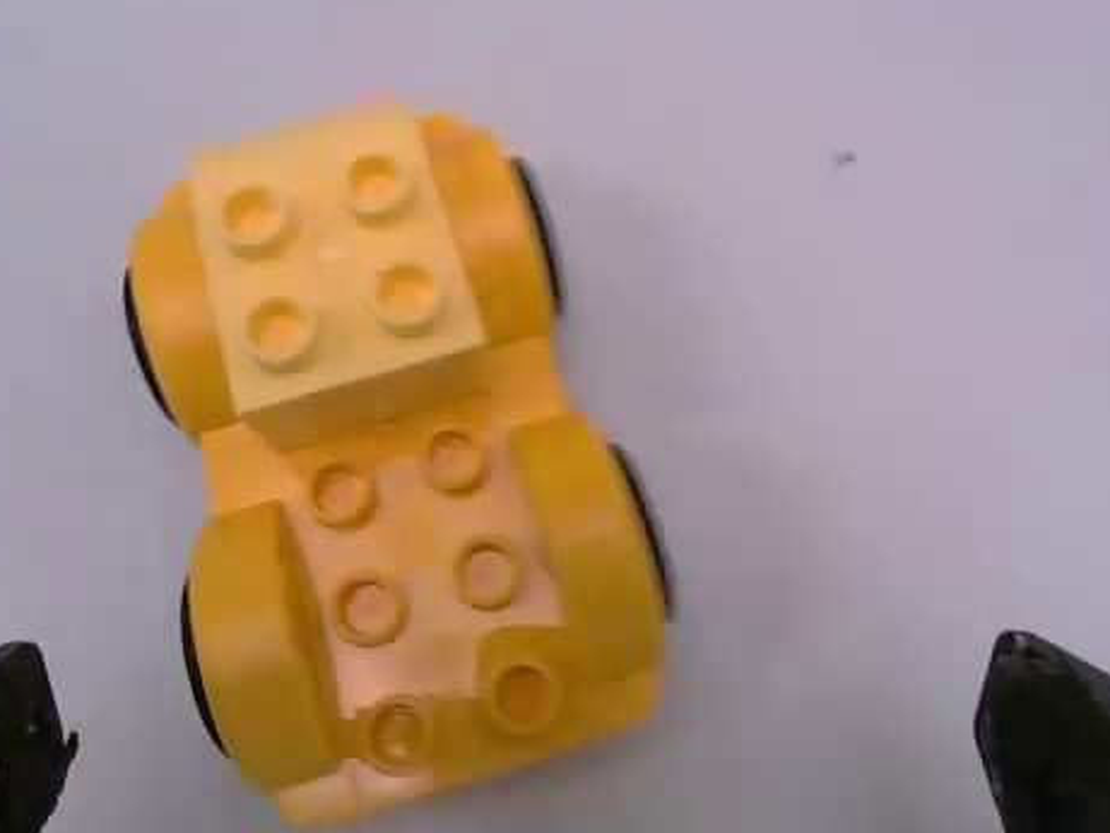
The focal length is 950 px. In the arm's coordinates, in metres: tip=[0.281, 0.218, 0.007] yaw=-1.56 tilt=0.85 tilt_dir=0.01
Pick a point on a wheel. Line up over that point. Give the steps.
Wheel: pixel (624, 465)
Where the gripper would land: (521, 700)
Error right in the image ~ 0.015 m
Error up in the image ~ 0.030 m
Image right, in the arm's axes = (cos(yaw), sin(yaw)) = (cos(-1.56), sin(-1.56)) = (0.011, -1.000)
Image up, in the arm's axes = (-sin(yaw), cos(yaw)) = (1.000, 0.011)
Move = error right * image right + error up * image up = 0.015 * (0.011, -1.000) + 0.030 * (1.000, 0.011) = (0.030, -0.015) m
Target = tip + move = (0.281, 0.218) + (0.030, -0.015) = (0.311, 0.203) m
Distance to move = sqrt(0.030**2 + (-0.015)**2) = 0.034 m
Lined up before the move (within 0.02 m)? 0.034 >= 0.02, so no
